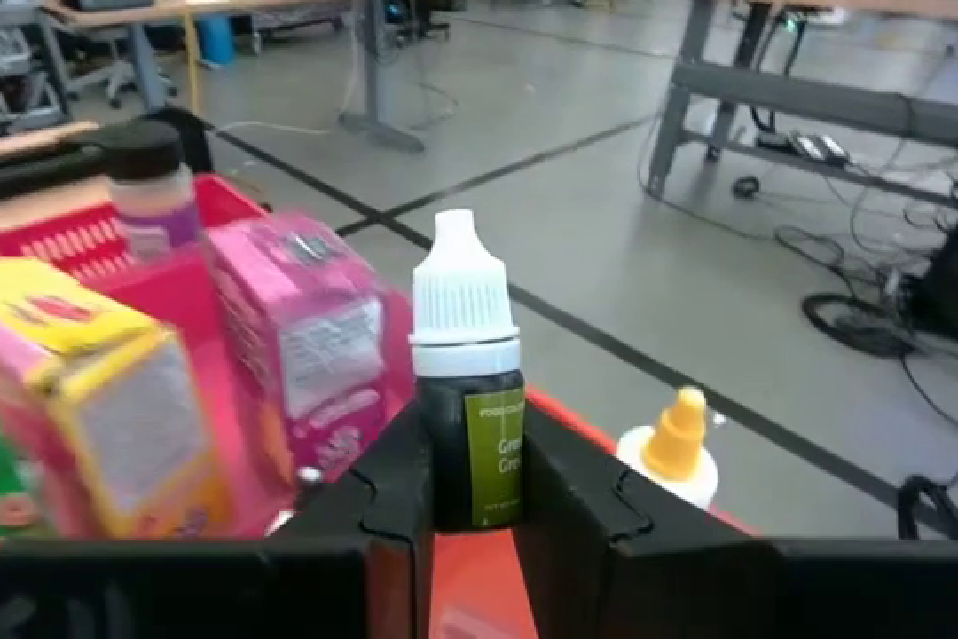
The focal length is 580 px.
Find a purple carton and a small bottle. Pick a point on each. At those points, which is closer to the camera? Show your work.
Purple carton: pixel (302, 291), depth: about 17.7 cm
Small bottle: pixel (463, 338), depth: about 8.3 cm
Depths: 8.3 < 17.7
Closer to the camera: small bottle
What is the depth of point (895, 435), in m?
1.377
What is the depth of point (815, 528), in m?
1.175
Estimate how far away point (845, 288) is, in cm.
189.1
